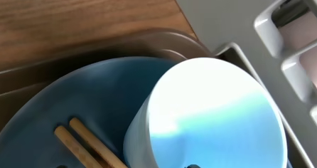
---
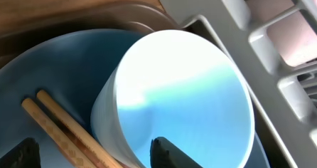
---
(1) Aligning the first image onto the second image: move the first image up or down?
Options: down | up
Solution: up
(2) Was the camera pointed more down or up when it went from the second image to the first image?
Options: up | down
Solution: up
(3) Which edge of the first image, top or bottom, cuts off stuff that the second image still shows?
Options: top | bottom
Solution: bottom
